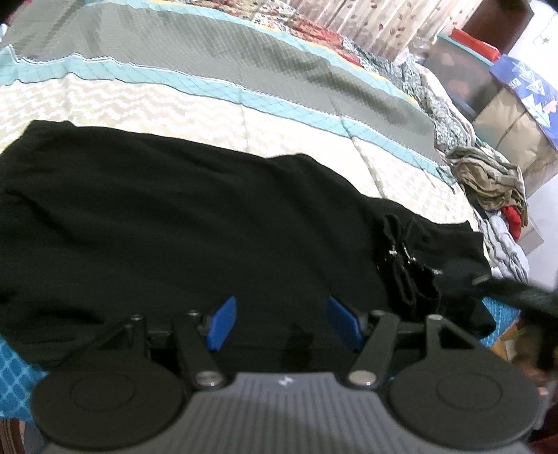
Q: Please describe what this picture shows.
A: A gripper with blue fingertips is positioned over a large piece of black fabric spread across a bed with patterned bedding, with a pile of assorted fabrics at the upper right.
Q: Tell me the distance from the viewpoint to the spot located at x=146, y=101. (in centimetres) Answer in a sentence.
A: The range from the camera to the spot located at x=146, y=101 is 27.7cm.
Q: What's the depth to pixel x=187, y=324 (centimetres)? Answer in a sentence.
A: From where the picture was taken, pixel x=187, y=324 is about 8.7cm away.
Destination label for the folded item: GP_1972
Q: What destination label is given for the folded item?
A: GP_1972
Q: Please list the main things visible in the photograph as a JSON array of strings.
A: ["gripper with blue fingertips", "large black cloth", "bed with patterned bedding", "pile of assorted fabrics", "blurred hand or gripper at the right edge"]
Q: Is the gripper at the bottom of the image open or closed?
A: It is open.
